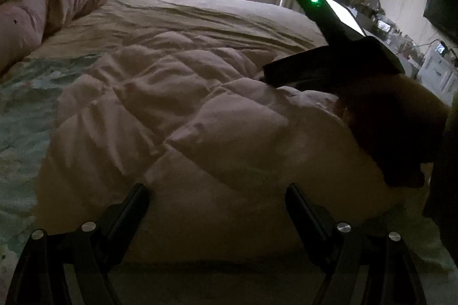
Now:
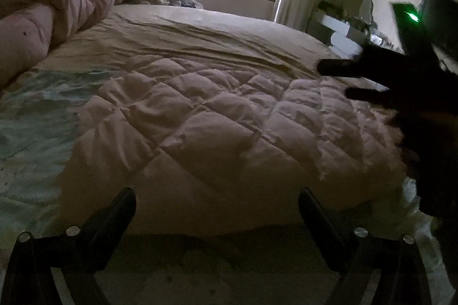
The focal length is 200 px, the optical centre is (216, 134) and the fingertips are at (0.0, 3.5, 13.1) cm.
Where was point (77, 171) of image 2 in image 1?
[55, 174]
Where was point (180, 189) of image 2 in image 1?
[197, 195]
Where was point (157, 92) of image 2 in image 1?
[163, 67]
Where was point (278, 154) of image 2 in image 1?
[323, 149]
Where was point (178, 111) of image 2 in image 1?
[191, 93]
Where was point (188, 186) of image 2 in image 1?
[208, 190]
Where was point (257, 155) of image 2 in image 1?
[298, 150]
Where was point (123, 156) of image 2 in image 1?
[115, 154]
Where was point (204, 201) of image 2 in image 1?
[228, 209]
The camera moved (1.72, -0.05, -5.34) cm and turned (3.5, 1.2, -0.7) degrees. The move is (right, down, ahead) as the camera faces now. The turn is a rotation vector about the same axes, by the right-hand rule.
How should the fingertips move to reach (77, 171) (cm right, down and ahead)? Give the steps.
Match in image 1: (55, 174)
Lens distortion: too large to triangulate
Estimated depth ~ 15.7 cm
Right of the camera ~ -13.4 cm
Down from the camera ~ 3.5 cm
From the fingertips = (right, down, depth) - fingertips = (-13.4, 3.5, 15.7) - (0.0, 3.5, 13.1) = (-13.4, 0.0, 2.6) cm
Between the fingers? no
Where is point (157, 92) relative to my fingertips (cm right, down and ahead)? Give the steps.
Match in image 1: (163, 67)
Lens distortion: small
With the camera's turn undone = (163, 67) rotated by (-3.5, -1.2, 0.7) degrees = (160, 79)
Parallax in y = 79 - 92 = -13 px
Pixels from centre = 79 - 134 = -55 px
Depth = (focal length * move down - pixels from centre * move ahead) / parallax = (200 * (-0.05) - (-55) * (-5.34)) / (-13) = (-10 - 293.7) / (-13) = -303.7 / (-13) = 23.4 cm
Right of the camera ~ -7.2 cm
Down from the camera ~ -5.2 cm
From the fingertips = (right, down, depth) - fingertips = (-7.2, -5.2, 23.4) - (0.0, 3.5, 13.1) = (-7.2, -8.7, 10.3) cm
Between the fingers? no
